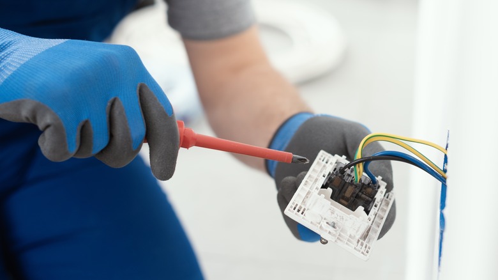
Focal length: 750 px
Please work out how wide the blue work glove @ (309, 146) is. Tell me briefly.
Approximately 0.116 m.
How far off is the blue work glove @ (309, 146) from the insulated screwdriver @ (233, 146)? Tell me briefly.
Just about 0.123 m.
